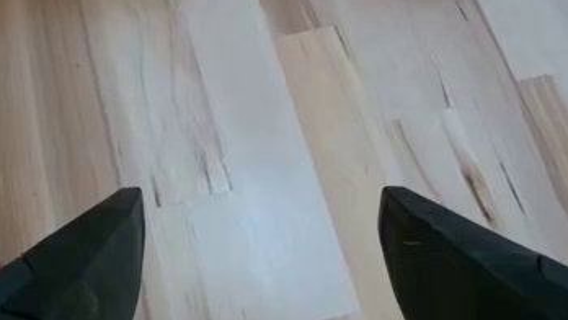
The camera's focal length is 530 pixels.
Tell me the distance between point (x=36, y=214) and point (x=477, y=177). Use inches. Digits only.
8.9
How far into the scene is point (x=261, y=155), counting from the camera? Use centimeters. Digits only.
27.4
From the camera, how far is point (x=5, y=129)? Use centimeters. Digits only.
24.9
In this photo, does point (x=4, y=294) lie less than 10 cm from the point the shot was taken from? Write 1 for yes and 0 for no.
1
